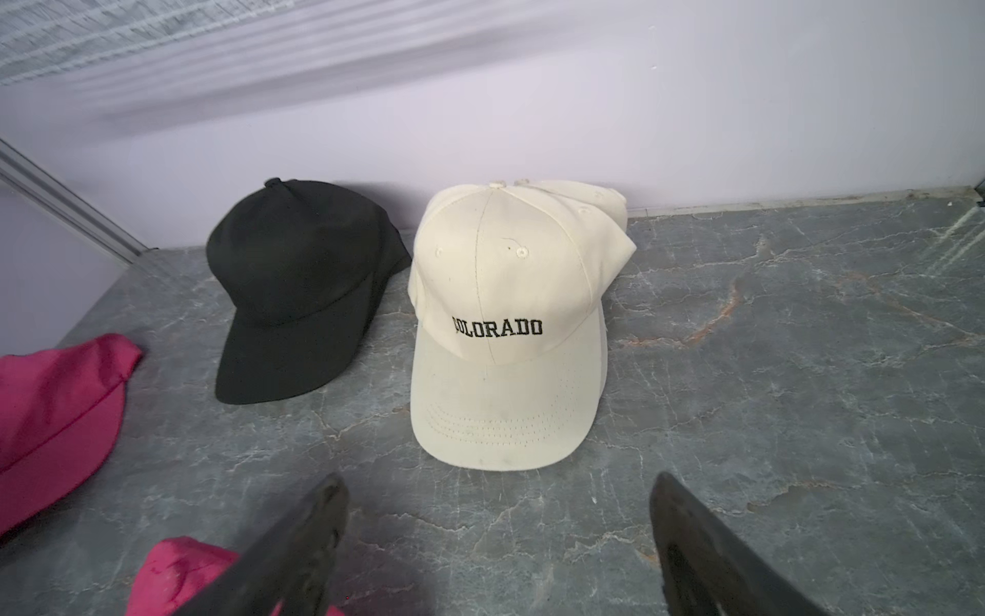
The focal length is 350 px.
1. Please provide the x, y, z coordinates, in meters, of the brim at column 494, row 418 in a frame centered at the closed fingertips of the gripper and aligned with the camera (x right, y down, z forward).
[-0.001, 0.038, 0.181]
